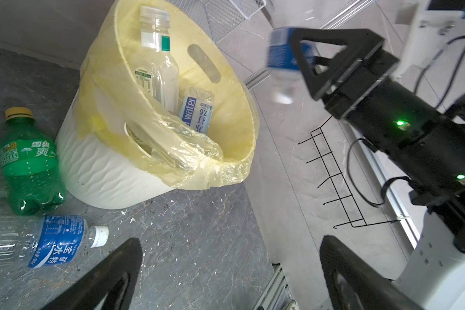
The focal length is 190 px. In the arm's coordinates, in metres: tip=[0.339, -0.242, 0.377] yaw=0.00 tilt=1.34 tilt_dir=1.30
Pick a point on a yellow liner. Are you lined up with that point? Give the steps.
Yellow liner: pixel (194, 160)
Spot straight below the gripper: (42, 305)
Gap right in the image: about 0.013 m
Gap up in the image: about 0.094 m
Image right, in the arm's axes = (cos(yaw), sin(yaw)) = (cos(0.00), sin(0.00)) = (1.000, 0.000)
Image up, in the arm's axes = (-sin(yaw), cos(yaw)) = (0.000, 1.000)
Move = gap right * image right + gap up * image up = 0.013 * (1.000, 0.000) + 0.094 * (0.000, 1.000) = (0.013, 0.094) m
Target = tip + move = (0.339, -0.242) + (0.013, 0.094) = (0.352, -0.148) m
Length of the move = sqrt(0.013^2 + 0.094^2) = 0.095 m
Lined up (within 0.02 m)? 0.095 >= 0.02, so no
